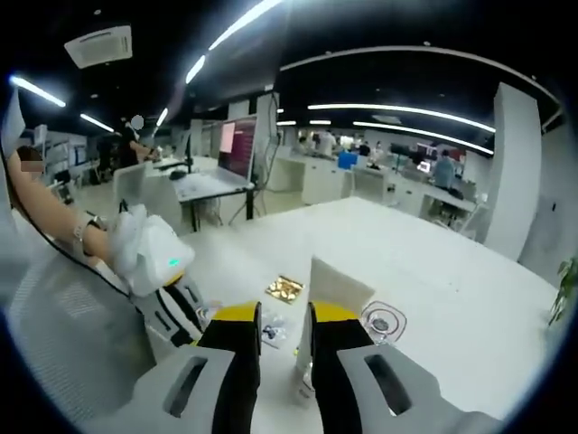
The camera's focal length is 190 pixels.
Measured from the camera, the point at (297, 227) is 0.7 metres away.
In this image, the depth of the point at (286, 185) is roughly 3.8 metres.
The depth of the point at (247, 152) is 0.6 metres.
As the crow flies, the point at (286, 185) to the point at (293, 178) is 0.2 metres.
